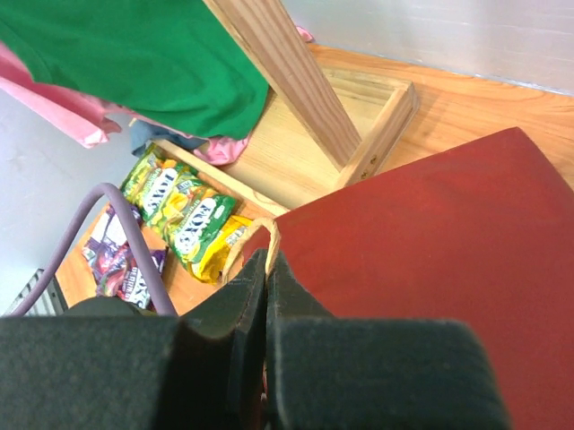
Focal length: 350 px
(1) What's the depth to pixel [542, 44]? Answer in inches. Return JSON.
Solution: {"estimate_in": 14}
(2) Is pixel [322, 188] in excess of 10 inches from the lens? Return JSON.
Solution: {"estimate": true}
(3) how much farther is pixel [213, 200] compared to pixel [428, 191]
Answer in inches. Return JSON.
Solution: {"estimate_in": 14}
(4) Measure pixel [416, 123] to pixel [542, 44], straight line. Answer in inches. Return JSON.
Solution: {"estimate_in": 6}
